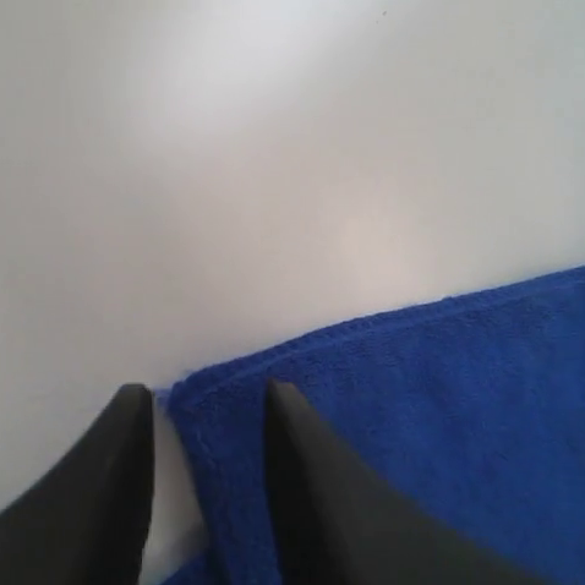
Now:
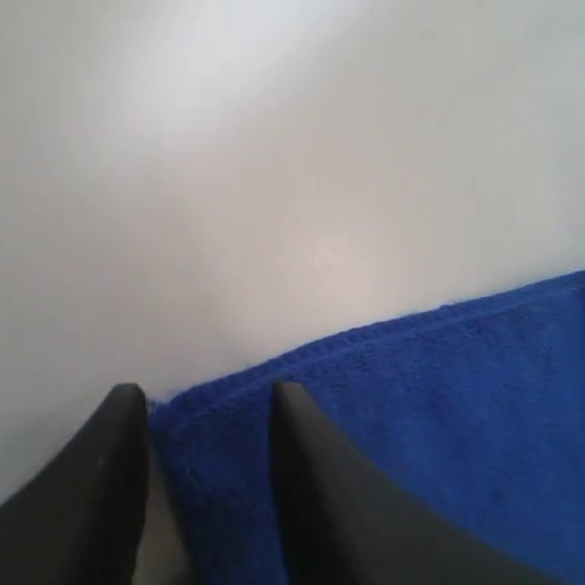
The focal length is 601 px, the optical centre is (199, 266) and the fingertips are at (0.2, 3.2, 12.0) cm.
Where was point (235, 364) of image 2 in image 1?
[243, 347]
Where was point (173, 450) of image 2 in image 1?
[186, 420]
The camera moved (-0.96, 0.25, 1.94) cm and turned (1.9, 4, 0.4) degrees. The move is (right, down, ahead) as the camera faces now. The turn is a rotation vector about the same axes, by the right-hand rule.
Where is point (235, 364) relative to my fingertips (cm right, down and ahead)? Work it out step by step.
In image 1: (243, 347)
Lens distortion: small
Without the rotation = (243, 347) rotated by (-1.9, -4, -0.4) degrees = (202, 367)
Disparity in x = 202 − 235 = -33 px
Pixels from centre = 202 − 199 = 3 px
Depth = (focal length × move right − pixels from centre × move ahead) ÷ disparity = (601 × (-0.96) − 3 × 1.94) ÷ (-33) = (-576.96 − 5.82) ÷ (-33) = -582.78 ÷ (-33) = 17.7 cm
Right of the camera = (x − centre x) × depth ÷ focal length = (235 − 199) × 17.7 ÷ 601 = 1.1 cm
Down from the camera = (y − centre y) × depth ÷ focal length = (364 − 266) × 17.7 ÷ 601 = 2.9 cm
From the fingertips = (right, down, depth) − fingertips = (1.1, 2.9, 17.7) − (0.2, 3.2, 12.0) = (0.9, -0.3, 5.7) cm
Is that point where the fingertips would close? no
